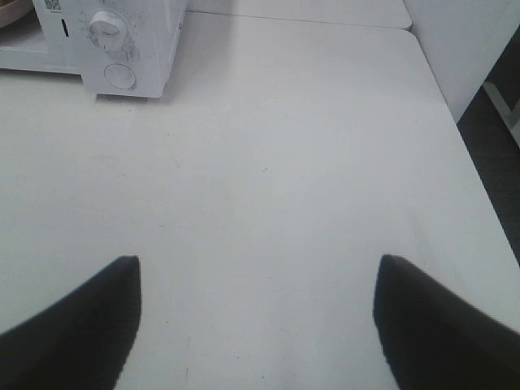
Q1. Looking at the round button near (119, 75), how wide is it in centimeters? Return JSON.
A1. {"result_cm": 3.6}

